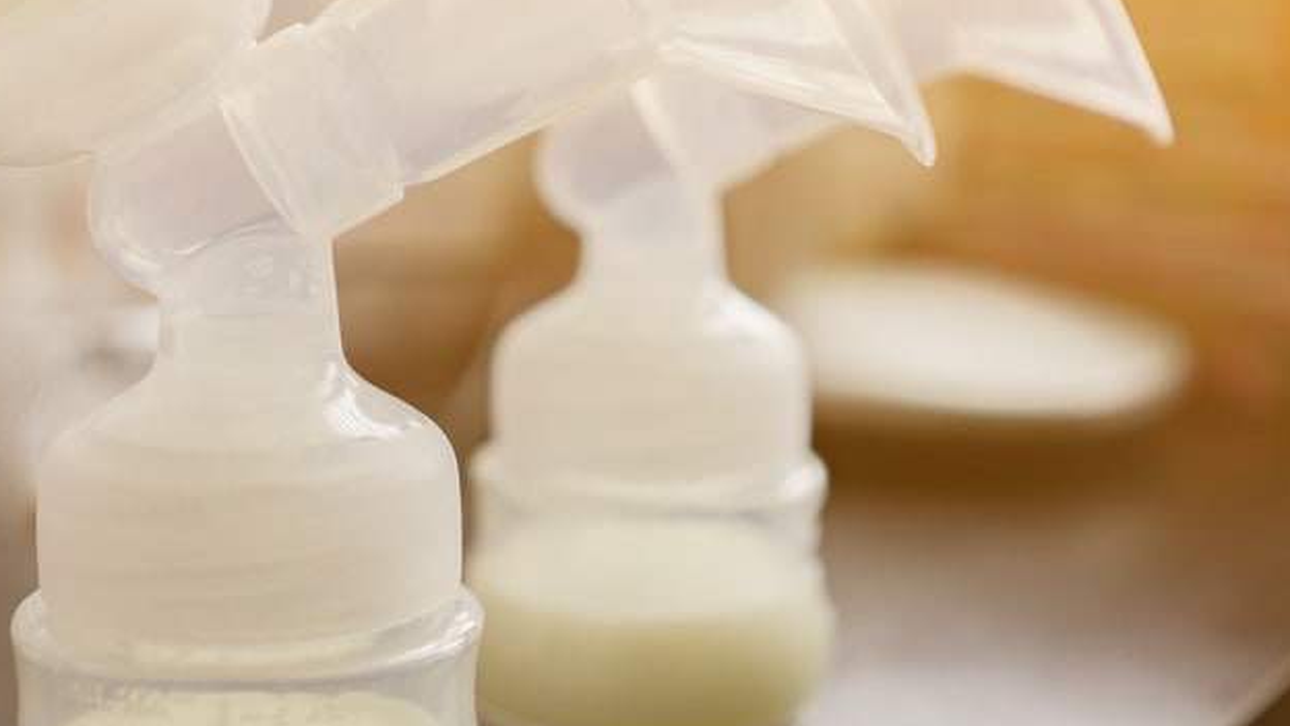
**Could a parallel gripper set to 1.7 inches close around the bottle neck seen at column 253, row 317? Return a boolean.**
true

**Which sits closer to the camera, the blurred white plate or the bottle neck seen at column 253, row 317, in this frame?**
bottle neck

